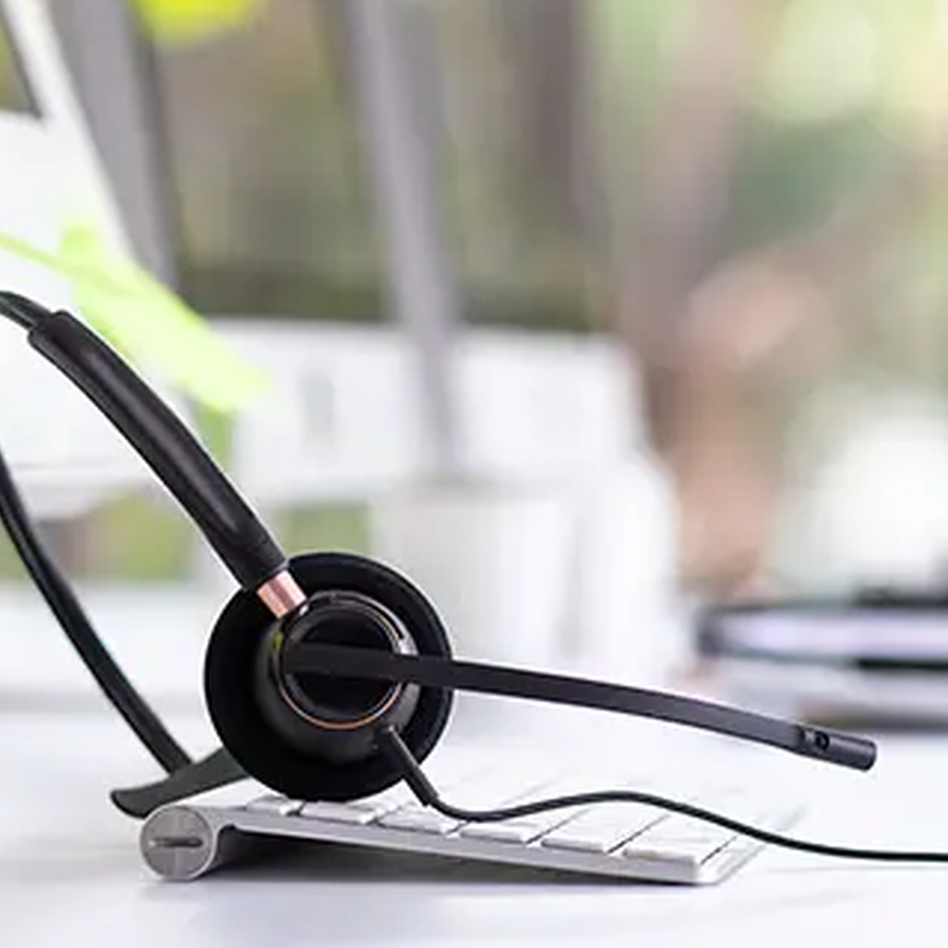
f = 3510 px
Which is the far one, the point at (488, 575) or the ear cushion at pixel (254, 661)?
The point at (488, 575) is the more distant one.

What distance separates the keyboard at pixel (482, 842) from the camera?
It's roughly 79.6 cm from the lens.

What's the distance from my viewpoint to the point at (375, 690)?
Looks like 80.3 cm.

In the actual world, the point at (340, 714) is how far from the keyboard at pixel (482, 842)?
It comes to 4.4 cm.

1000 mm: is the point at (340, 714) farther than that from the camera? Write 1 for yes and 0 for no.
0

